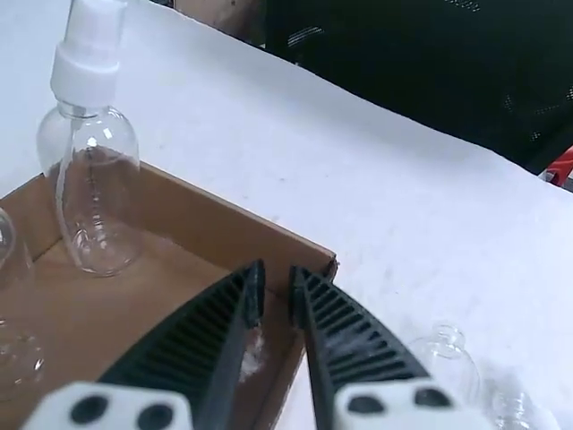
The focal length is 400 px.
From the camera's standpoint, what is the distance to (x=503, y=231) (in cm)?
31.8

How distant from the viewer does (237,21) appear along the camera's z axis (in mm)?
1004

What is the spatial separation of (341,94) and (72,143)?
0.290m

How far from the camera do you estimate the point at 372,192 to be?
1.048ft

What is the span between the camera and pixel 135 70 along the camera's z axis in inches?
14.19

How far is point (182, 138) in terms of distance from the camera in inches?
12.42

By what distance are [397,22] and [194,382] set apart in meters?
0.476

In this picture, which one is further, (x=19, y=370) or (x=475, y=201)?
(x=475, y=201)

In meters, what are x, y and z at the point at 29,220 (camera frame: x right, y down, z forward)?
(-0.139, 0.003, 0.212)

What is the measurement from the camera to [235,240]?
21.8 cm

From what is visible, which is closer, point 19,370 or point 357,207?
point 19,370

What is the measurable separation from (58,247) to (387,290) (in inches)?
7.82

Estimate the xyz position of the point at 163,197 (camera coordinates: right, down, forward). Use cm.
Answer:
(-7.2, -1.0, 22.1)

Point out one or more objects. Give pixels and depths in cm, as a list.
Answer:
- capped bottle (89, 192): 18.8 cm
- box wall (224, 227): 21.6 cm
- uncapped bottle (448, 352): 23.7 cm

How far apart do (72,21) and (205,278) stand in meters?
0.141

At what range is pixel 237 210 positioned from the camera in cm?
20.6

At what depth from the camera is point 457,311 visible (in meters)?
0.258
